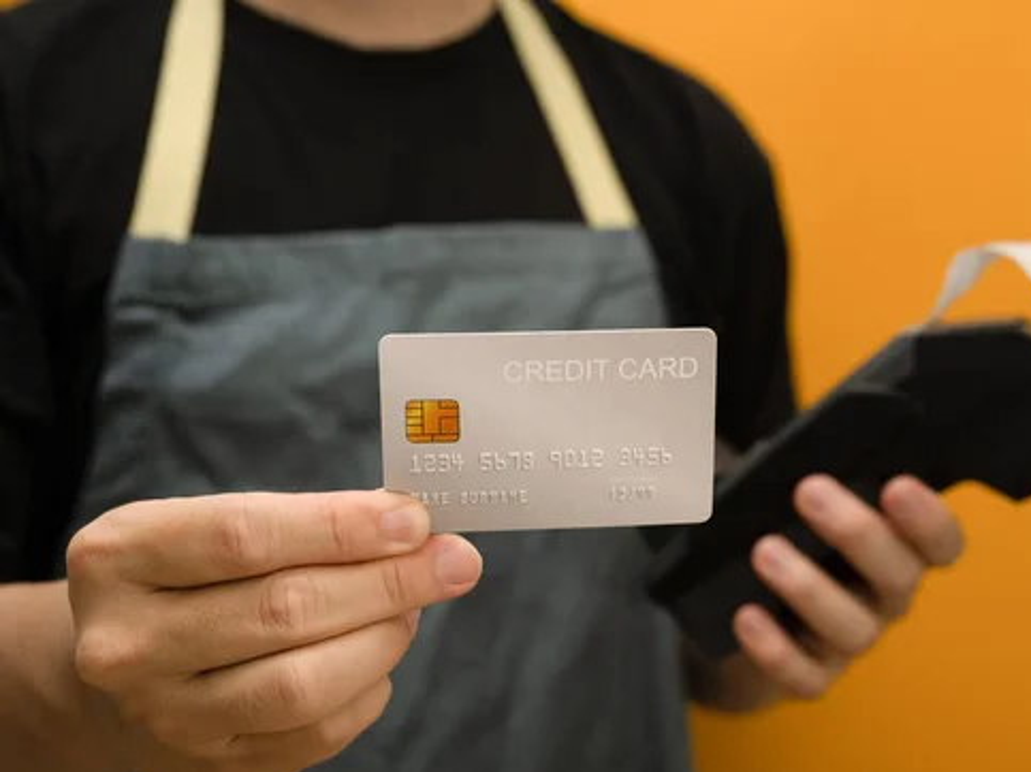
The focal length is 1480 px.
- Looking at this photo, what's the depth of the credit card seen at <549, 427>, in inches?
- Roughly 15.0 in from the viewpoint.
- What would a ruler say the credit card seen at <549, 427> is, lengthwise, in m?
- My estimate is 0.085 m.
